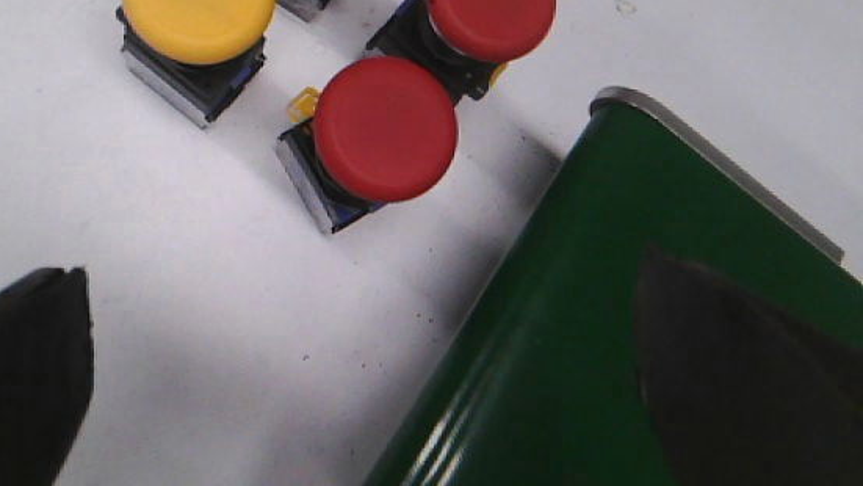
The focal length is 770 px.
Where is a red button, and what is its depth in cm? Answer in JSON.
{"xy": [384, 121], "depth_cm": 19.6}
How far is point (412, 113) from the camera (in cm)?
19.8
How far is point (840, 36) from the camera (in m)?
0.332
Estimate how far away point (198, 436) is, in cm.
24.0
